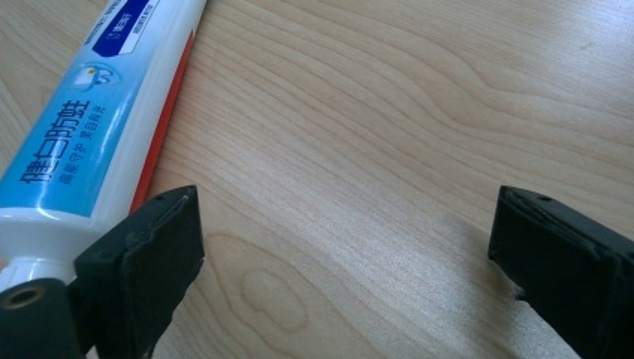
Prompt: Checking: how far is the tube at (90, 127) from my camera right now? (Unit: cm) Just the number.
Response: 10.1

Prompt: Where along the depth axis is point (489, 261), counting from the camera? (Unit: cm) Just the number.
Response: 10.2

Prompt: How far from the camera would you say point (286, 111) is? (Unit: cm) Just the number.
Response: 14.2

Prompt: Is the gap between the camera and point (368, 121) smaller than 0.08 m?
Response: no

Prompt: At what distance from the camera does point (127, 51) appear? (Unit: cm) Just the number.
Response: 12.4

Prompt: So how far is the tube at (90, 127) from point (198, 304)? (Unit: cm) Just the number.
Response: 6.5

